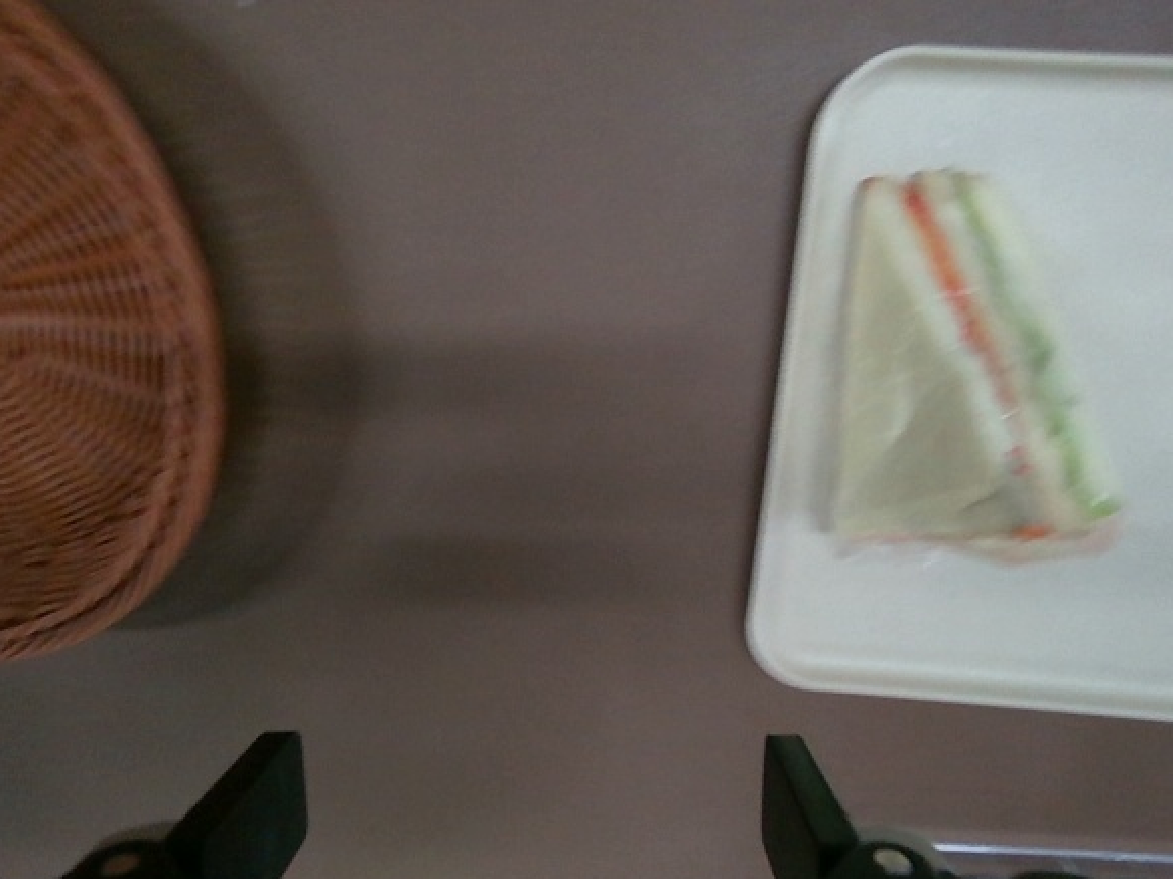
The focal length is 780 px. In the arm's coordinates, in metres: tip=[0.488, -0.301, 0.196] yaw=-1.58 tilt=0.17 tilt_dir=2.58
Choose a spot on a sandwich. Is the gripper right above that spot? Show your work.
Sandwich: at (970, 448)
Going straight down, the gripper lands at: (606, 478)
Gap right in the image ≈ 0.136 m
Gap up in the image ≈ 0.028 m
Image right, in the arm's axes = (cos(yaw), sin(yaw)) = (cos(-1.58), sin(-1.58)) = (-0.009, -1.000)
Image up, in the arm's axes = (-sin(yaw), cos(yaw)) = (1.000, -0.009)
Move = gap right * image right + gap up * image up = 0.136 * (-0.009, -1.000) + 0.028 * (1.000, -0.009) = (0.027, -0.136) m
New position = tip + move = (0.488, -0.301) + (0.027, -0.136) = (0.515, -0.437) m
Distance to move = sqrt(0.027^2 + (-0.136)^2) = 0.139 m
Lined up (within 0.02 m)? 0.139 >= 0.02, so no
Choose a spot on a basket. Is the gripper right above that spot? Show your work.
Basket: at (83, 343)
Going straight down, the gripper lands at: (606, 478)
Gap right in the image ≈ -0.221 m
Gap up in the image ≈ 0.063 m
Image right, in the arm's axes = (cos(yaw), sin(yaw)) = (cos(-1.58), sin(-1.58)) = (-0.009, -1.000)
Image up, in the arm's axes = (-sin(yaw), cos(yaw)) = (1.000, -0.009)
Move = gap right * image right + gap up * image up = -0.221 * (-0.009, -1.000) + 0.063 * (1.000, -0.009) = (0.065, 0.220) m
New position = tip + move = (0.488, -0.301) + (0.065, 0.220) = (0.553, -0.081) m
Distance to move = sqrt(0.065^2 + 0.220^2) = 0.229 m
Lined up (within 0.02 m)? 0.229 >= 0.02, so no
